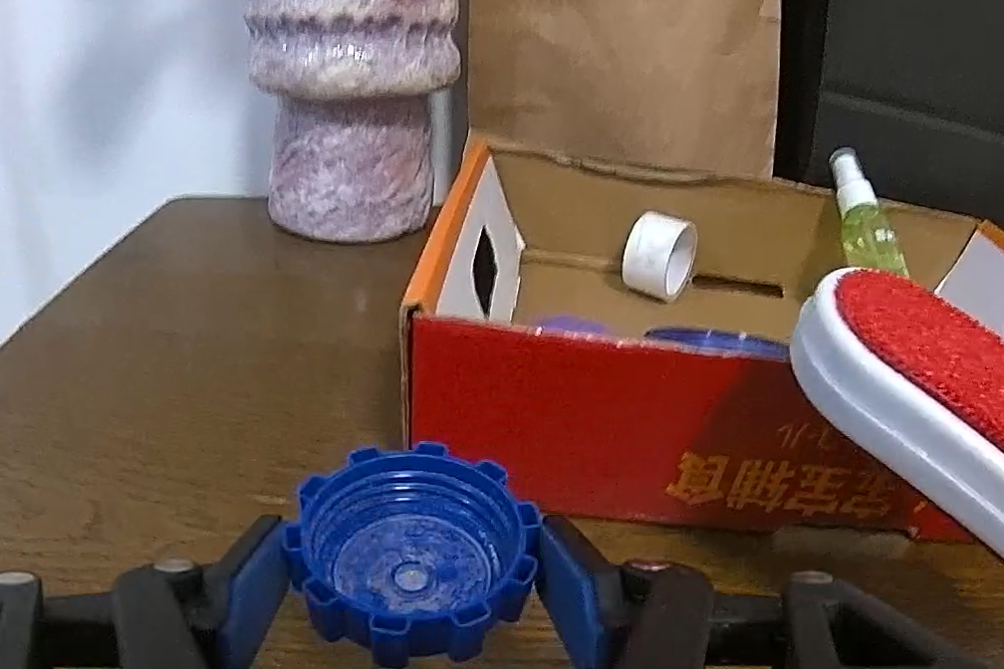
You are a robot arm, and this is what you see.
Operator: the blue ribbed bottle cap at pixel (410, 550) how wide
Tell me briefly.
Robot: My estimate is 0.048 metres.
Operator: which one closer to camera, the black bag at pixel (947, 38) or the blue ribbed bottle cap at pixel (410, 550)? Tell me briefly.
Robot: The blue ribbed bottle cap, by the look of it.
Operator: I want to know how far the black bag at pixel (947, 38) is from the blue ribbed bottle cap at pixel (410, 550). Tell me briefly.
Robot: They're about 0.457 metres apart.
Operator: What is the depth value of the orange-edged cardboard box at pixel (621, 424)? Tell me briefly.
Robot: Around 0.219 metres.
